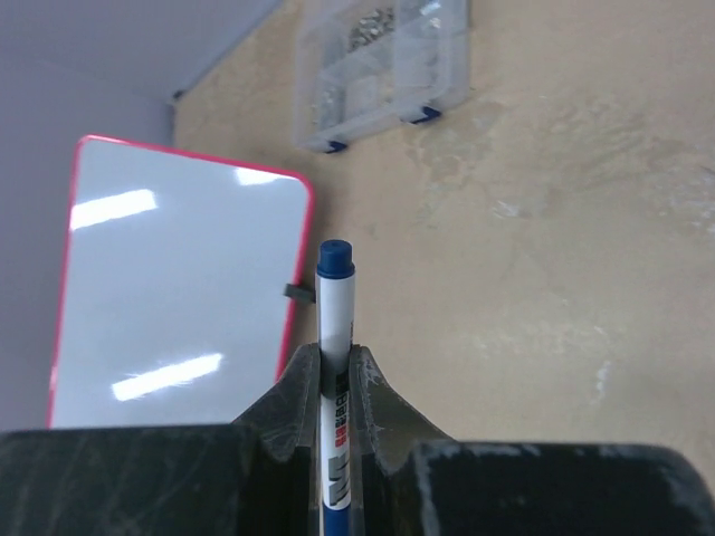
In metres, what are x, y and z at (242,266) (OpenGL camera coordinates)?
(-0.121, 0.002, -0.506)

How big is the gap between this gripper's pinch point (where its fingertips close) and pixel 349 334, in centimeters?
1.9

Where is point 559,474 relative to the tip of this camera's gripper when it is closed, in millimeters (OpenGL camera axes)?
(20, 14, 114)

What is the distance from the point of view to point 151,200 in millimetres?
527

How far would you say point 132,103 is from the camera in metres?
0.870

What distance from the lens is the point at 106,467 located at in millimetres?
32

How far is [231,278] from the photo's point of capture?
51.1 centimetres

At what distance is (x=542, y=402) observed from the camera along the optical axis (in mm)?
331

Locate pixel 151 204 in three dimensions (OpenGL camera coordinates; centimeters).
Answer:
(-22.7, 6.9, -52.7)

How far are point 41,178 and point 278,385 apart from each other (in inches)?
32.44

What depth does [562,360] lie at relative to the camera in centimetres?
32.4

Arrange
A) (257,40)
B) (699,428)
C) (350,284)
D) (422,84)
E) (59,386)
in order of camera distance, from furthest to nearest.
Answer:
(257,40) → (59,386) → (422,84) → (699,428) → (350,284)

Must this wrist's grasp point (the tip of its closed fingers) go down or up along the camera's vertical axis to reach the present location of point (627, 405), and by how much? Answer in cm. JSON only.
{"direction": "down", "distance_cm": 5.5}

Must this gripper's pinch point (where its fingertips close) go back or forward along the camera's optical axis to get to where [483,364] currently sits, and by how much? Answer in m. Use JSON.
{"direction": "forward", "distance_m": 0.219}

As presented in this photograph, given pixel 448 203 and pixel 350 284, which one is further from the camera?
pixel 448 203

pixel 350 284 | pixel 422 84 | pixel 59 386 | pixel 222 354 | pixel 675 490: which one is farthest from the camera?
pixel 59 386

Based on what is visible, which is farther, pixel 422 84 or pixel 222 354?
pixel 222 354

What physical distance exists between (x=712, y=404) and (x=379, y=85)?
36.7cm

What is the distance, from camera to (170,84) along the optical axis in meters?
0.857

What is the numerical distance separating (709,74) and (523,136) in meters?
0.113

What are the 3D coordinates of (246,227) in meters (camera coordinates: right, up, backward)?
(-0.116, 0.042, -0.501)

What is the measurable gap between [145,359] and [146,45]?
506mm

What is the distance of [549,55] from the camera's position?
1.149 ft

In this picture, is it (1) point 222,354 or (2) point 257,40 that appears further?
(2) point 257,40

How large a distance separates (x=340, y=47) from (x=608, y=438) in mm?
436

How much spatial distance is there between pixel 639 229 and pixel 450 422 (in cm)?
19.4

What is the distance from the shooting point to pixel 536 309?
13.39 inches
